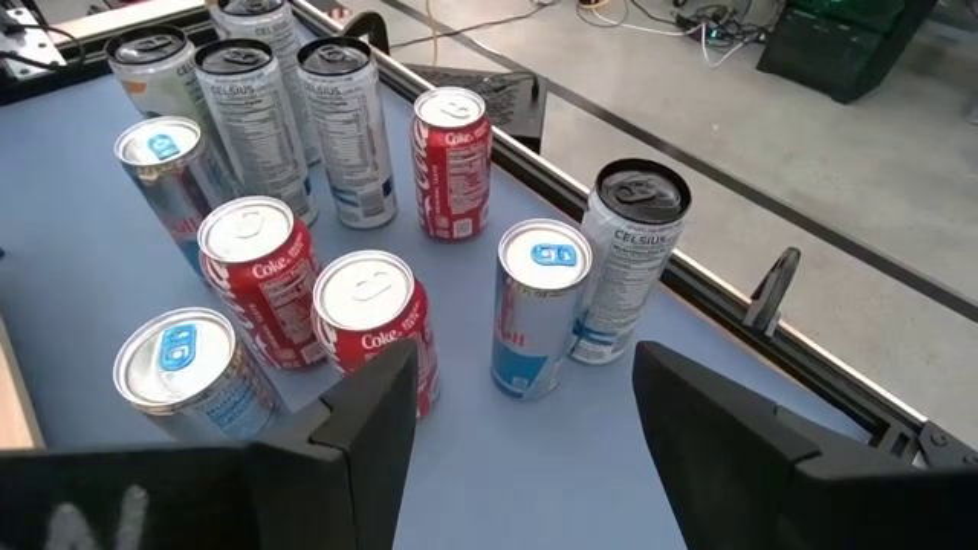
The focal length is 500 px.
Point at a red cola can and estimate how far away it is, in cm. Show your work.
Position in the image: (369, 295)
Opposite edges: (323, 343), (431, 328)
Size in the image = √((431 − 323)² + (343 − 328)²) = 109 px
Real size ≈ 5.8 cm
Depth = focal length × real size / size in the image = 500 × 5.8 / 109 = 26.6 cm
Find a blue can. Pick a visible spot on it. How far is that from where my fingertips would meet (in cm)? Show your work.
Where the fingertips would meet: at (544, 361), depth ≈ 10.9 cm
Blue can: at (174, 168), depth ≈ 31.7 cm
Ahead = object depth − fingertip depth = 31.7 − 10.9 = 20.8 cm
Right of the fingertips ≈ -21.9 cm
Down from the fingertips ≈ -8.9 cm
Straight-line distance = √(ahead² + right² + down²) = √(20.8² + (-21.9)² + (-8.9)²) = 31.5 cm
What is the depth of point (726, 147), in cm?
192.2
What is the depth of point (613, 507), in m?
0.317
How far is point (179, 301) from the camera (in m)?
0.405
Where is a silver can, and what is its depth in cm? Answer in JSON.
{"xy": [338, 67], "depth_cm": 34.9}
